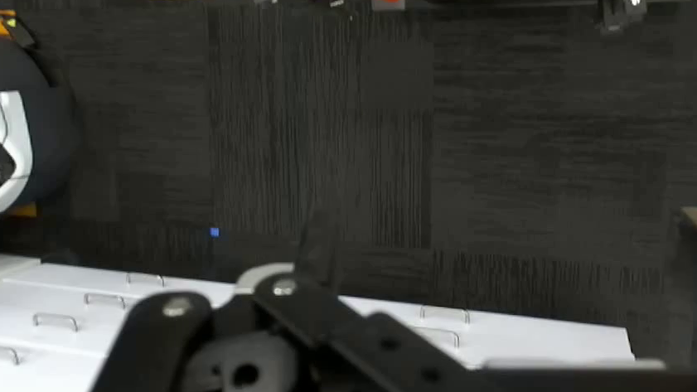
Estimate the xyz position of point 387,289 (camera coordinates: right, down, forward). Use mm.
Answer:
(108, 254, 1661)

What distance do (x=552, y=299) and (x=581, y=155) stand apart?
1.226 ft

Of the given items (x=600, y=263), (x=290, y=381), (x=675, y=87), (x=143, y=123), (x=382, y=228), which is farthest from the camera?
(x=143, y=123)

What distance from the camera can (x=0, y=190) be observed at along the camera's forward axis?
1.698m

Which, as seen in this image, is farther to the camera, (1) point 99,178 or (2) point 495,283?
(1) point 99,178

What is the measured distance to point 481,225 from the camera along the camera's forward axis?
153.8cm

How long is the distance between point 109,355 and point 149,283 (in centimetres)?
169.2

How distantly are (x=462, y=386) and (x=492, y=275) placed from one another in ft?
5.002

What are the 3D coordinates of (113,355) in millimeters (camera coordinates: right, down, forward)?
(-37, 25, 99)

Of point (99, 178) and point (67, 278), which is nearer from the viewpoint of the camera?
point (67, 278)

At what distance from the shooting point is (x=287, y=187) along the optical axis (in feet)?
5.581

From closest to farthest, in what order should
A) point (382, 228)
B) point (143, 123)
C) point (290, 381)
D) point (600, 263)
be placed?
point (290, 381), point (600, 263), point (382, 228), point (143, 123)

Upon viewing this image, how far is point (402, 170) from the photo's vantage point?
1.581m

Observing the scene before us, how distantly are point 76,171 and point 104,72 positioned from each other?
0.326 meters

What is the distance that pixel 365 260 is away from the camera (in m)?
1.665

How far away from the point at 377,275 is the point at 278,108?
52.9 cm

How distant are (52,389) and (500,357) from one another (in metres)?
0.836

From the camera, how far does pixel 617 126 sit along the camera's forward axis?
54.40 inches

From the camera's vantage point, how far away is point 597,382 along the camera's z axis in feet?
0.304

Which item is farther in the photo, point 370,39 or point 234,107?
point 234,107

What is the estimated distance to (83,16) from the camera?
5.937ft

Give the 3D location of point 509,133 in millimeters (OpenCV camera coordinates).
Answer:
(397, -155, 1470)

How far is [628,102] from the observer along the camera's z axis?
1364mm
